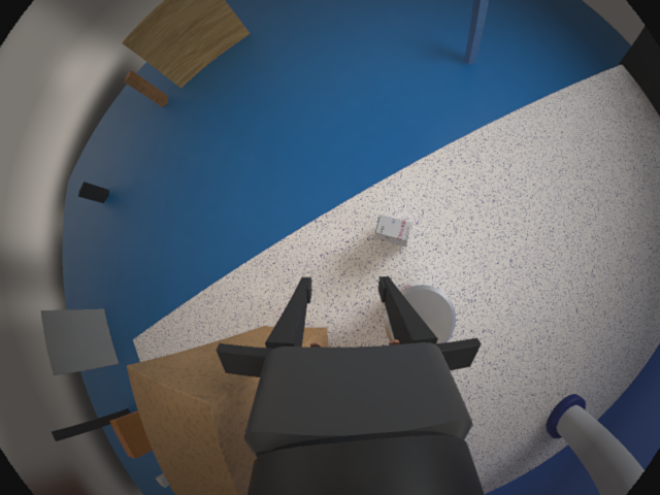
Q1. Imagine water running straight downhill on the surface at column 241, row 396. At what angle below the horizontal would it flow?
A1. 90 deg

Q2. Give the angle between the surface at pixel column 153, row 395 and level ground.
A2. 0 deg

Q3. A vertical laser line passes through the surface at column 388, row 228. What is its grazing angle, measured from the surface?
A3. 90 deg

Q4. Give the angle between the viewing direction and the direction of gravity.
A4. 17 deg

